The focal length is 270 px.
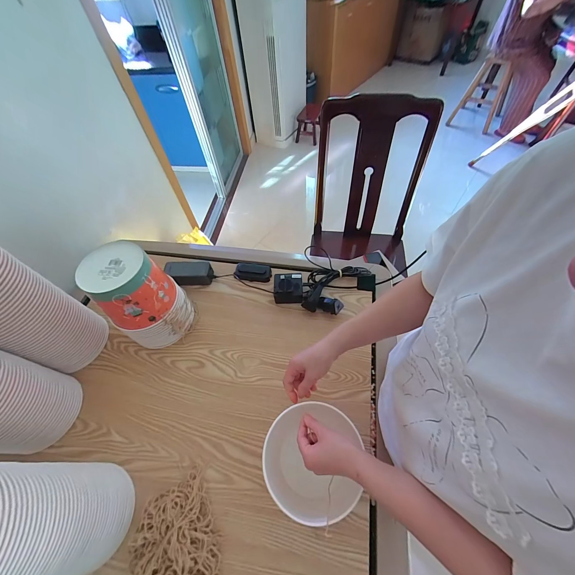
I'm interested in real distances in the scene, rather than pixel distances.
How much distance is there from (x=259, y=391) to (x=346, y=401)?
0.195 meters

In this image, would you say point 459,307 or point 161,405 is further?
point 161,405

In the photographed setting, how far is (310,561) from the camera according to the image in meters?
0.457

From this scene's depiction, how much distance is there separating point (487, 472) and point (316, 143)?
2727 millimetres

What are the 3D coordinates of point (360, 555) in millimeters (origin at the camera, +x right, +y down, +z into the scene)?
(124, 461, 458)

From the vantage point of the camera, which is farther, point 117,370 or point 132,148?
point 132,148

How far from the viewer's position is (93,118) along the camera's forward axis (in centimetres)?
104.8

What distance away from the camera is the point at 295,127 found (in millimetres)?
2521

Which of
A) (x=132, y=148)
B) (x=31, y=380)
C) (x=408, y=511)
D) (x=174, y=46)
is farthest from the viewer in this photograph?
(x=174, y=46)

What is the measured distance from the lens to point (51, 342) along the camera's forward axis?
577mm

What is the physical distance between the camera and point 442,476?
30.5 cm

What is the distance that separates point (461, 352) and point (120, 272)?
0.576 meters

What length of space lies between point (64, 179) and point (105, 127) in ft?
1.073

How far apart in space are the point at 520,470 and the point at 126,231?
5.404 ft

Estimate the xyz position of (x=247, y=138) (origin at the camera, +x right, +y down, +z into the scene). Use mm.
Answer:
(-370, -1377, 2472)

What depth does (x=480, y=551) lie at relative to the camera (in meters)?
0.295

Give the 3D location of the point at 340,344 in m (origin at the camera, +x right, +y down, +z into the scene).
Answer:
(0.092, 0.098, 0.461)

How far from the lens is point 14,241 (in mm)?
1248

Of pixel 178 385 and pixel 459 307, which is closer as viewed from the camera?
pixel 459 307

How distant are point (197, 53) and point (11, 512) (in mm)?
2346

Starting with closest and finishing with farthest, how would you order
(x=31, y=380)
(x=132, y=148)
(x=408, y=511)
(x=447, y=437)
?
(x=447, y=437) → (x=408, y=511) → (x=31, y=380) → (x=132, y=148)

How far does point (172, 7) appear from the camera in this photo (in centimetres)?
153.4

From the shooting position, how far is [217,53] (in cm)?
205.8
